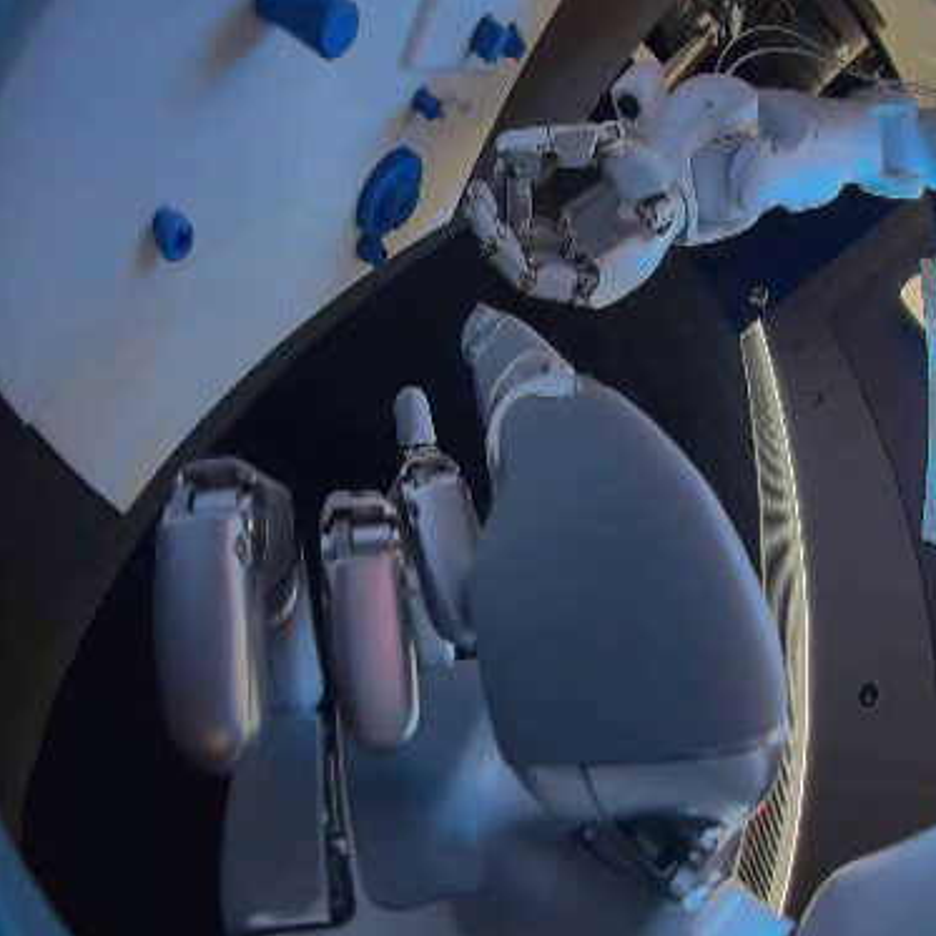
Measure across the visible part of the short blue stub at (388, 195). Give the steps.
Physical span ≈ 7.5 cm
Opposite edges: (359, 255), (411, 152)
Apparent span = √((411 - 359)² + (255 - 152)²) = 115 px
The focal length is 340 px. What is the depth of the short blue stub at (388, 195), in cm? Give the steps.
Depth = focal length · physical span / apparent span = 340 · 7.5 / 115 = 22.2 cm
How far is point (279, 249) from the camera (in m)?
0.159
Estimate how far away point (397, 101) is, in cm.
15.7
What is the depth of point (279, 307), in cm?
19.3
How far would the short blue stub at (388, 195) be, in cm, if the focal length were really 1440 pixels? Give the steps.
Depth = focal length · physical span / apparent span = 1440 · 7.5 / 115 = 93.9 cm
